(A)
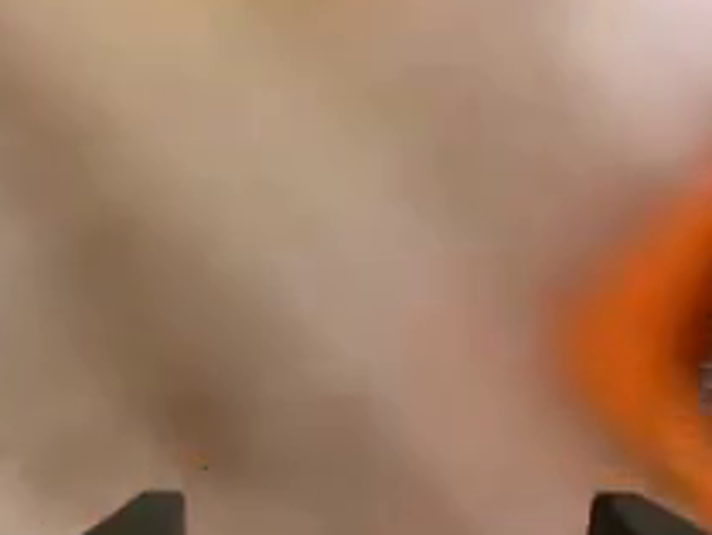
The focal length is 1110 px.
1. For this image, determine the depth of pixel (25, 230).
Looks like 19 cm.
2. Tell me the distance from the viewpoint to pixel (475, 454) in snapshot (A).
Its depth is about 21 cm.
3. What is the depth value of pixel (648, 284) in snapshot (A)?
I'd estimate 21 cm.
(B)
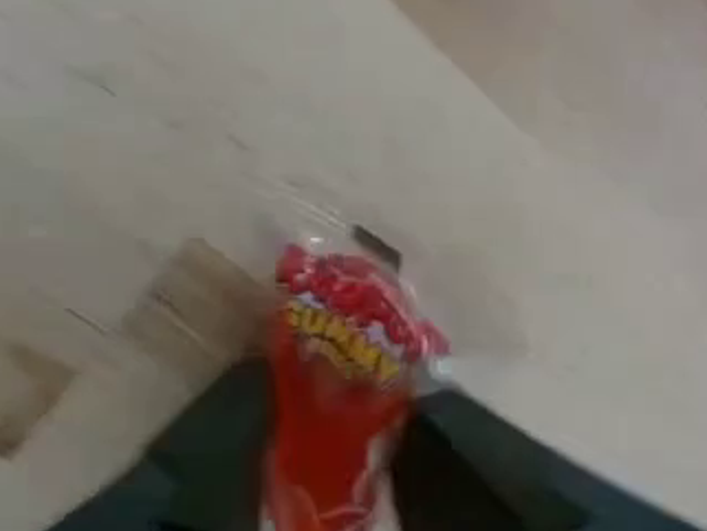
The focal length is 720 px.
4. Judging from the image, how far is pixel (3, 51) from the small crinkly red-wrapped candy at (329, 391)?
The distance is about 6 cm.
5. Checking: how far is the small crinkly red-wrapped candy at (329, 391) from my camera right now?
It's roughly 10 cm from the lens.
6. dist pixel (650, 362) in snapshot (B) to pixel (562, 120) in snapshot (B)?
About 4 cm.
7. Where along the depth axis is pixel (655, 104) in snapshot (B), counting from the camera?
Approximately 12 cm.
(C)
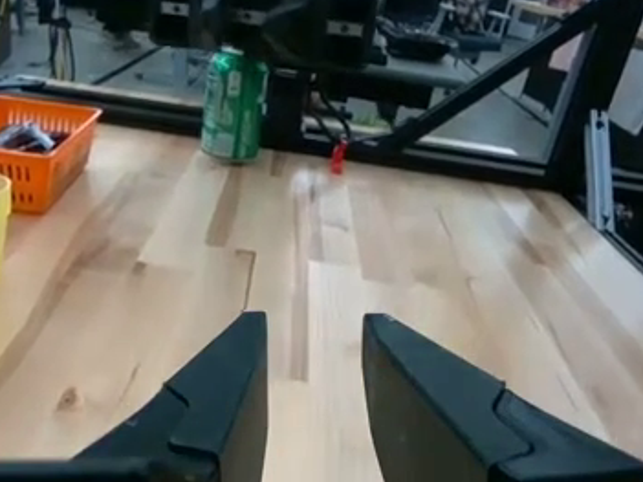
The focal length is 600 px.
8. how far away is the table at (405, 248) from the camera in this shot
I'd estimate 54 cm.
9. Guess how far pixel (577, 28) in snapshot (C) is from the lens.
Estimated at 70 cm.
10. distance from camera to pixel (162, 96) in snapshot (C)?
81 cm or so.
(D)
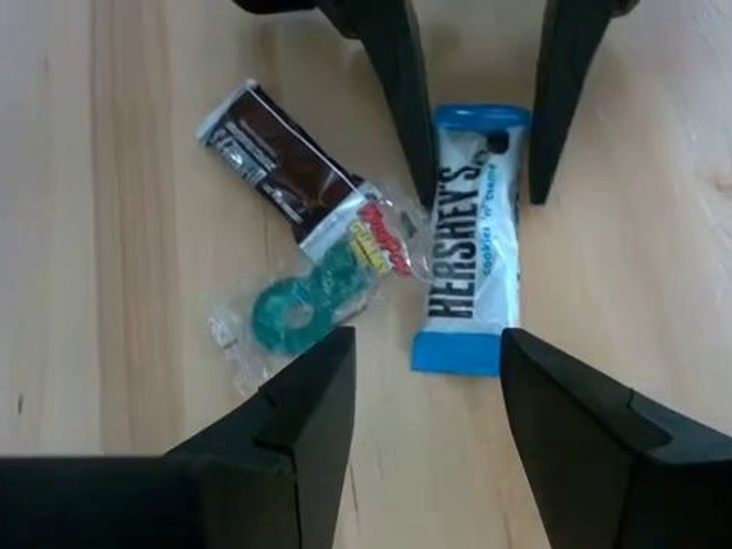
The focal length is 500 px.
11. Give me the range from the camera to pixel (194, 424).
About 16 cm from the camera.
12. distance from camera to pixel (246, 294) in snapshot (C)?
43 cm.
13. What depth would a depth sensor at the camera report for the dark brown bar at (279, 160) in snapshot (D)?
Looks like 17 cm.
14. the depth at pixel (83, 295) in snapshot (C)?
Its depth is about 39 cm.
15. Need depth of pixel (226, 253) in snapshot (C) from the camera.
Looks like 47 cm.
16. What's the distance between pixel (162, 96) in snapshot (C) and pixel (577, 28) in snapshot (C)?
Just about 53 cm.
